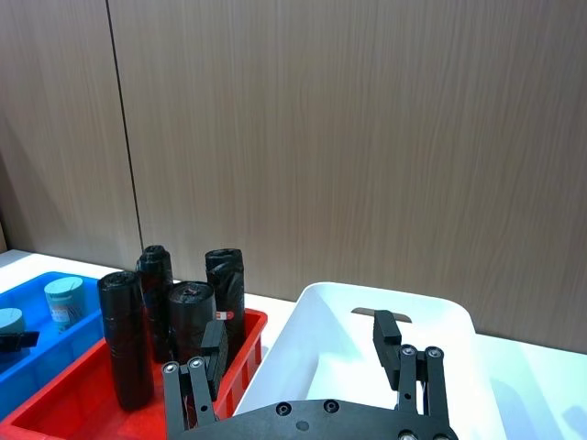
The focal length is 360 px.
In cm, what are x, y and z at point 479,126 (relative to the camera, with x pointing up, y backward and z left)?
(12.4, -47.5, -24.8)

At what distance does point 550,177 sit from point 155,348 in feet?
1.868

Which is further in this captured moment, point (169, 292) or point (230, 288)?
point (230, 288)

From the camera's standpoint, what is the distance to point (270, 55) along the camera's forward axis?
53.6 centimetres

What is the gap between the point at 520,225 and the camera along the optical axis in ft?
1.622

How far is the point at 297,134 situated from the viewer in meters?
0.559

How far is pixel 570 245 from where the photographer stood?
481 mm

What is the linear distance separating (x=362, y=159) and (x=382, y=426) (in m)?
0.466

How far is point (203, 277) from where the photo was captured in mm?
704

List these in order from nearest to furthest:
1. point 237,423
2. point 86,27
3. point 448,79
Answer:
point 237,423, point 448,79, point 86,27

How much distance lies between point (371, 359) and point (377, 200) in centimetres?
22.9

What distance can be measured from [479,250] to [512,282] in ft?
0.220

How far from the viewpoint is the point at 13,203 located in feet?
2.660

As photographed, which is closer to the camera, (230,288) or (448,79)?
(230,288)

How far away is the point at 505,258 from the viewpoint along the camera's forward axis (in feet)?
1.686

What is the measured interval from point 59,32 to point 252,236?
501mm

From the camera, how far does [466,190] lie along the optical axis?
1.653ft

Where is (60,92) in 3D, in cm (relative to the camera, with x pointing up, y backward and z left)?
(24.4, -67.7, 43.8)

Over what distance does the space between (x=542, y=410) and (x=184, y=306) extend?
437 mm

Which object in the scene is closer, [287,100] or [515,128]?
[515,128]

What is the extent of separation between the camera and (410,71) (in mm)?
481

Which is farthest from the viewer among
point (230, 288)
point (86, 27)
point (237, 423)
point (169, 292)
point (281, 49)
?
point (86, 27)

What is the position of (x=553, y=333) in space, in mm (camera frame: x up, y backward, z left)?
(-165, -525, -384)
